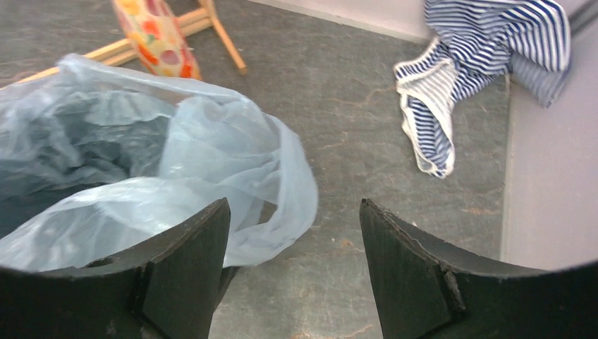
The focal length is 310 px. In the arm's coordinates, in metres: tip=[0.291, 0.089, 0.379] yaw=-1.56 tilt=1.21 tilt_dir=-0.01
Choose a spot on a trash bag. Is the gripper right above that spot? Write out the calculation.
Trash bag: pixel (179, 120)
Going straight down, the gripper lands at: (287, 251)
Error right in the picture ≈ -0.089 m
Error up in the picture ≈ 0.084 m
Picture right, in the arm's axes = (cos(yaw), sin(yaw)) = (cos(-1.56), sin(-1.56)) = (0.011, -1.000)
Picture up, in the arm's axes = (-sin(yaw), cos(yaw)) = (1.000, 0.011)
Move = error right * picture right + error up * picture up = -0.089 * (0.011, -1.000) + 0.084 * (1.000, 0.011) = (0.083, 0.090) m
Goal = tip + move = (0.291, 0.089) + (0.083, 0.090) = (0.374, 0.179) m
Distance to move = sqrt(0.083^2 + 0.090^2) = 0.122 m
Lined up (within 0.02 m)? 0.122 >= 0.02, so no
